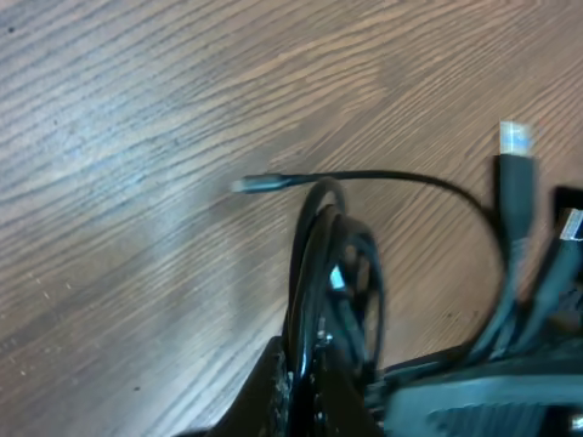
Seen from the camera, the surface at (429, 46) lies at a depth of 385 millimetres.
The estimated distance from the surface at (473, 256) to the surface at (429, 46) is 218 millimetres.
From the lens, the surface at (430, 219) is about 382 millimetres away.
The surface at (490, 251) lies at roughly 416 millimetres from the camera.
